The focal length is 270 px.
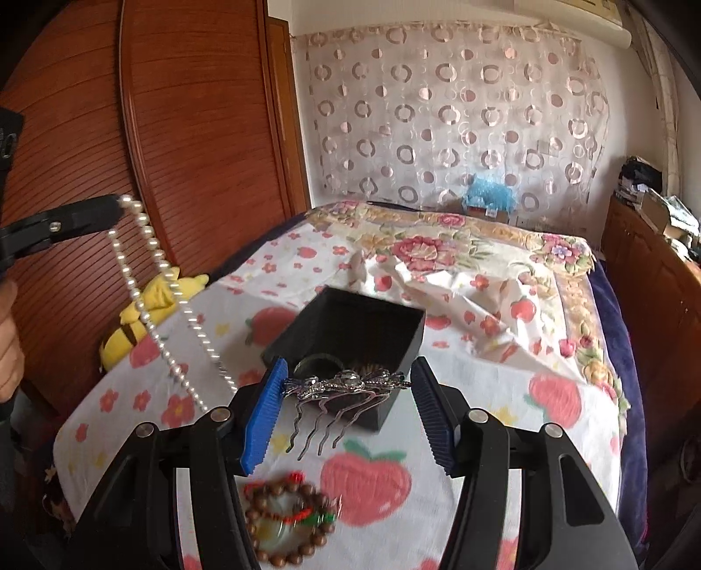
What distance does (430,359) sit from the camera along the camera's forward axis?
0.966 feet

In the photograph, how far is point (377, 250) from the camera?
106.5cm

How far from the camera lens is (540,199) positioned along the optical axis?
1.445 meters

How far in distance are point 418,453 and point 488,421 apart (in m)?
0.174

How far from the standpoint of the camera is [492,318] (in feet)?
1.992

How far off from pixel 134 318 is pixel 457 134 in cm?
199.9

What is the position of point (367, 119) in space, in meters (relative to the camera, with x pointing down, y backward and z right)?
(-1.306, -1.703, 0.139)

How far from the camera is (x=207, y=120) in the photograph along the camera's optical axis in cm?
76.2

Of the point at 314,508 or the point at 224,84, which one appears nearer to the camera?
the point at 314,508

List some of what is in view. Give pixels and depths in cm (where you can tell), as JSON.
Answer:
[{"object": "wooden wardrobe", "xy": [184, 131], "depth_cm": 69.3}, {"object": "strawberry-print sheet", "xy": [556, 394], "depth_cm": 22.1}, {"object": "silver hair comb", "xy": [346, 386], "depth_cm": 11.1}, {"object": "necklace", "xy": [161, 255]}, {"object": "open black box", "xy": [350, 324], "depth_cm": 33.6}, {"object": "pale jade bangle", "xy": [285, 521]}]

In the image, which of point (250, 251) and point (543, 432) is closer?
point (543, 432)

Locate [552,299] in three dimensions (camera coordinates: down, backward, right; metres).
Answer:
(0.014, -0.727, 0.689)

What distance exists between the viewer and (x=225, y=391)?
0.922ft

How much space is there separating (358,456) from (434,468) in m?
0.070

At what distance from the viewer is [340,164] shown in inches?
79.98

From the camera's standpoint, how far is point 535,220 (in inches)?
60.32

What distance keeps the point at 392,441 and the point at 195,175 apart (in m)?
1.020

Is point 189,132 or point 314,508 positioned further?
point 189,132
